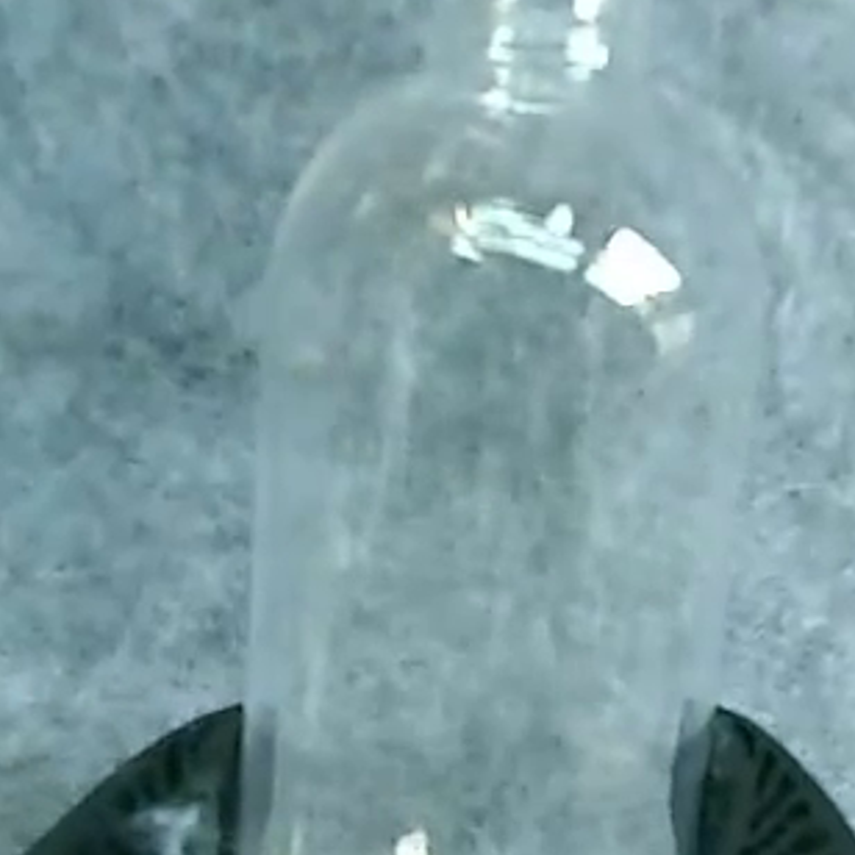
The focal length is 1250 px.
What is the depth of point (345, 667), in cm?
12.9
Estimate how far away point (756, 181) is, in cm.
12.5
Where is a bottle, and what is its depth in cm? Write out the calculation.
Pixel: (512, 331)
Edge pixels: (256, 517), (731, 537)
Size in pixels = sqrt((731 - 256)^2 + (537 - 517)^2) = 475 px
Actual size: about 5.0 cm
Depth = focal length * actual size / size in pixels = 1250 * 5.0 / 475 = 13.2 cm
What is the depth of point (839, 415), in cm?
13.3
